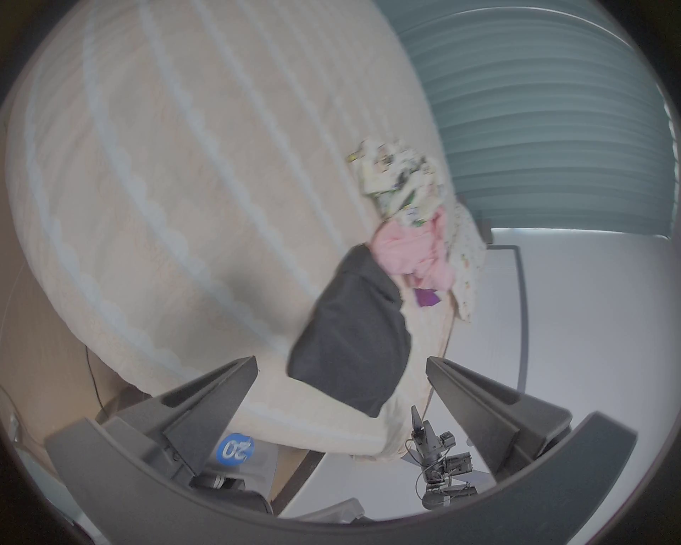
Let me know the depth of the spot at pixel <239, 367>. Answer in a sentence. The camera is 7.7 centimeters from the spot at pixel <239, 367>.
So how far is the spot at pixel <423, 359> from the spot at pixel <239, 367>? Tell me briefly. Around 72.5 centimeters, point to point.
What's the range from the camera to the spot at pixel <468, 298>? Answer in a sentence. The depth is 86.9 centimeters.
